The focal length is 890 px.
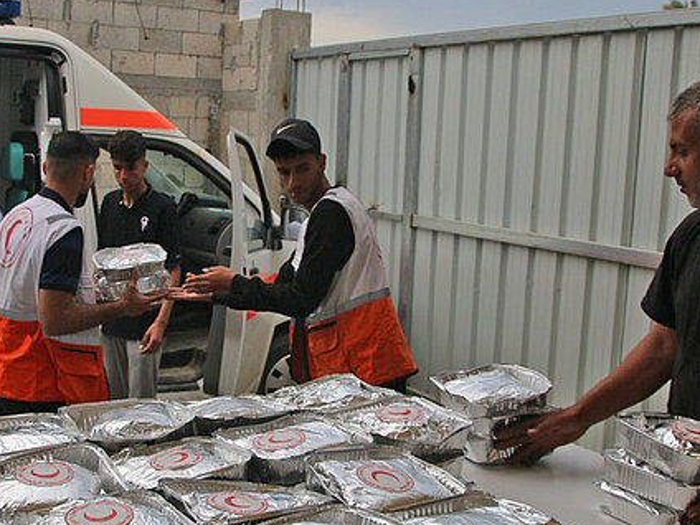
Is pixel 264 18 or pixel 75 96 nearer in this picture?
pixel 75 96

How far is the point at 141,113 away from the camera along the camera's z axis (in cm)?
544

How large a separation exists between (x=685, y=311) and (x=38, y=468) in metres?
1.77

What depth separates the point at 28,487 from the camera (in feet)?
6.03

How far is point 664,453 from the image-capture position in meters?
2.13

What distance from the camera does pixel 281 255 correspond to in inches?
229

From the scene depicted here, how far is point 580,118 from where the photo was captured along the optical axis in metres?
5.03

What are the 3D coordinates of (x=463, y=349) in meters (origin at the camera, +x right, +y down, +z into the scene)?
(0.74, 0.57, 5.88)

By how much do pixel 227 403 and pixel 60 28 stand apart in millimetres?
8660

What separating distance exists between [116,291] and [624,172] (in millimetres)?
2863

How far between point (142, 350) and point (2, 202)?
2.80 metres

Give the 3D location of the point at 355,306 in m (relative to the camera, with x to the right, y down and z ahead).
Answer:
(0.02, 0.18, 3.56)

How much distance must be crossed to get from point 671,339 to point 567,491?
0.58 metres

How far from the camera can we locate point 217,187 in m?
5.78

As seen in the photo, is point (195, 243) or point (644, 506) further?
point (195, 243)

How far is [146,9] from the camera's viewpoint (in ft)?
34.0

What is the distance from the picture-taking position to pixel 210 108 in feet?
35.3

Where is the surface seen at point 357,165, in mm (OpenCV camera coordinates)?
(54, -737, 6799)

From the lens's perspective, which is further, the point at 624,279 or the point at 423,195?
the point at 423,195

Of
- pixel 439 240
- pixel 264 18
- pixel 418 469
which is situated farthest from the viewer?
pixel 264 18

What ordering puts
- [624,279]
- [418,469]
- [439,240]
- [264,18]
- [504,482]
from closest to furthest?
[418,469], [504,482], [624,279], [439,240], [264,18]

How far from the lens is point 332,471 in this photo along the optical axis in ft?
6.53

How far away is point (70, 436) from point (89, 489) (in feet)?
1.16
